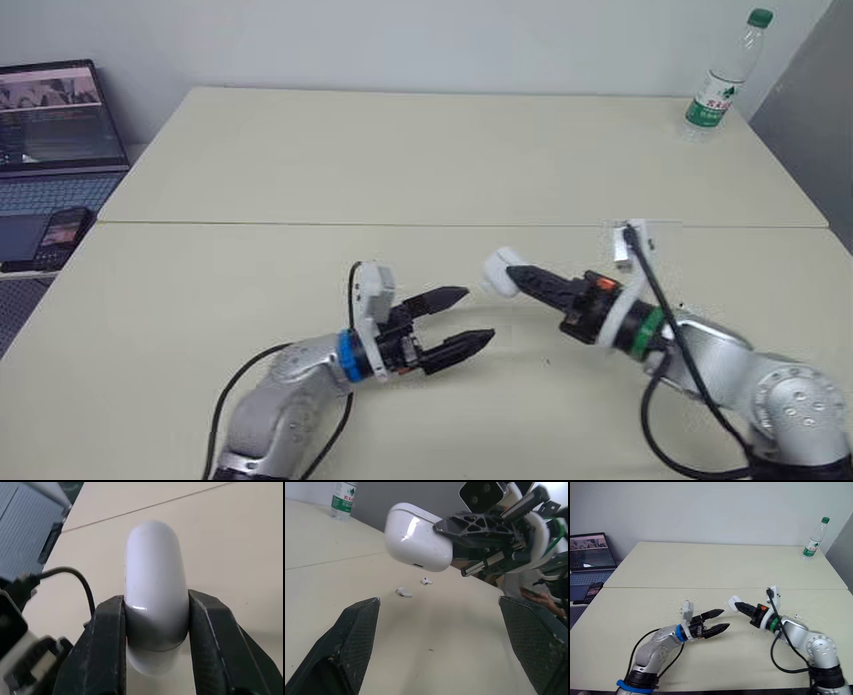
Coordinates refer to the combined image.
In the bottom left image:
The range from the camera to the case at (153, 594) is 8.7 cm.
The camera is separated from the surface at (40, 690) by 19.1 cm.
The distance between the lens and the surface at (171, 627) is 8.6 cm.
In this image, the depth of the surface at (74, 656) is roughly 6.7 cm.
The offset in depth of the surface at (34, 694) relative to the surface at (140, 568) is 9.4 cm.
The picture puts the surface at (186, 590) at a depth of 9.2 cm.
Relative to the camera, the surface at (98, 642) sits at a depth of 6.9 cm.
